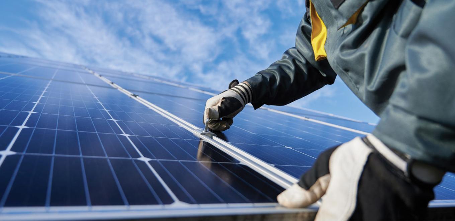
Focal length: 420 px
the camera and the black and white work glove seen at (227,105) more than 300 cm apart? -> no
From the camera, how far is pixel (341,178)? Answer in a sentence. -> Pixel (341,178) has a depth from the camera of 73.7 cm.
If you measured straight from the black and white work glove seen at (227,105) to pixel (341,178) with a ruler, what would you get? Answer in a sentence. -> The Euclidean distance from the black and white work glove seen at (227,105) to pixel (341,178) measures 58.9 cm.
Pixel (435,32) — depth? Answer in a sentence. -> The estimated depth of pixel (435,32) from the camera is 71.7 cm.
